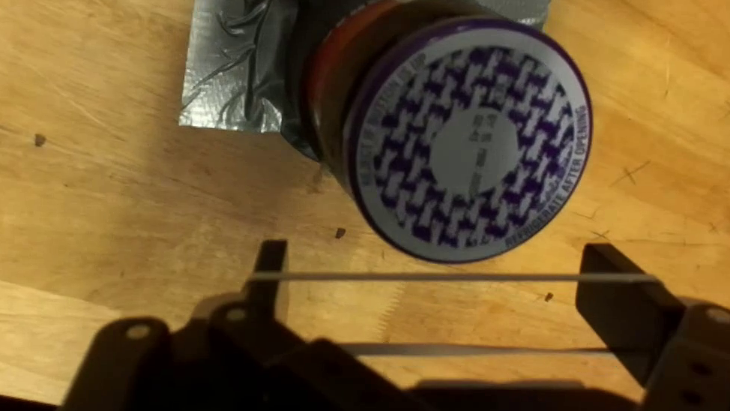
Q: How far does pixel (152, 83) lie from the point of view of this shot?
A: 24.2 centimeters
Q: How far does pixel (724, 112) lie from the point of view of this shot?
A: 31.0 centimeters
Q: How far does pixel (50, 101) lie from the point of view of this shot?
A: 23.6 centimeters
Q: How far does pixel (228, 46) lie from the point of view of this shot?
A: 24.3 centimeters
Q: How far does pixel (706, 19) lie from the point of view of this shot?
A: 28.6 centimeters
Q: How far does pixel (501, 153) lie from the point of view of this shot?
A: 14.4 centimeters
